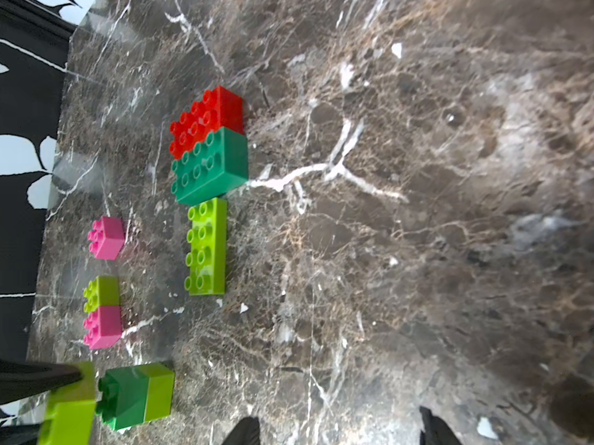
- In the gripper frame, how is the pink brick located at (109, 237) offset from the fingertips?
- 24.4 centimeters left, 5.8 centimeters down, 24.5 centimeters forward
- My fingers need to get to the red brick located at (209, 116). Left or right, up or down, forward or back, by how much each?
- 8.8 centimeters left, 6.3 centimeters up, 16.8 centimeters forward
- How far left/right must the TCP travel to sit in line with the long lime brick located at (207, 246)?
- 9.3 centimeters left
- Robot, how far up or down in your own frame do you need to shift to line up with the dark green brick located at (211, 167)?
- 3.6 centimeters up
